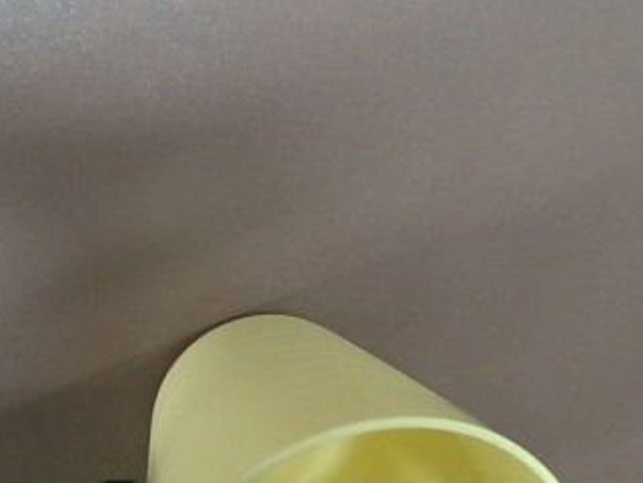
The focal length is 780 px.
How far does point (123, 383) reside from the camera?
0.642 feet

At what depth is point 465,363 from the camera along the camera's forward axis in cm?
22.4

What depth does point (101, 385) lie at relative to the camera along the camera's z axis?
7.62 inches

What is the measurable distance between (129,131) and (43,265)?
0.126 ft

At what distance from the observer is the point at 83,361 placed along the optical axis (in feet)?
0.623

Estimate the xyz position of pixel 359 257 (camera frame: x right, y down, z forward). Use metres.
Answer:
(0.009, 0.004, 0.205)

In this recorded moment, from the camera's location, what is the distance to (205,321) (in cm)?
19.8

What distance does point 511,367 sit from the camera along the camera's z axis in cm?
22.9

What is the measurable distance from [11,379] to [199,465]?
72 mm

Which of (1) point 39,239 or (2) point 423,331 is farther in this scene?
(2) point 423,331

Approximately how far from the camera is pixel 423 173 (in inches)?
8.08

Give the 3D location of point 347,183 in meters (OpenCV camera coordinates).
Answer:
(0.006, -0.015, 0.199)

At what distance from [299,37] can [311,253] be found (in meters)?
0.054

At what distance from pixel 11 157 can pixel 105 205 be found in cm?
2.5

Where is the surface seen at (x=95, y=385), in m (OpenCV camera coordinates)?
(-0.058, 0.037, 0.193)

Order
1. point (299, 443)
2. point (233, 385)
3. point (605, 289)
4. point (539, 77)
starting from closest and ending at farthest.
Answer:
point (299, 443) → point (233, 385) → point (539, 77) → point (605, 289)

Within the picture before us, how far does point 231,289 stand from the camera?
19.8 centimetres

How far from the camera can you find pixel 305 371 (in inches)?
6.22

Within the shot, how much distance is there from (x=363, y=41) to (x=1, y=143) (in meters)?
0.090

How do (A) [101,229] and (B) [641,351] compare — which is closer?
(A) [101,229]

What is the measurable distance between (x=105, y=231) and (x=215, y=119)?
0.125ft

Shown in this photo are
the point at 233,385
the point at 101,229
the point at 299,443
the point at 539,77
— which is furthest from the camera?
the point at 539,77

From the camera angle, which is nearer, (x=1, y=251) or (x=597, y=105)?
(x=1, y=251)
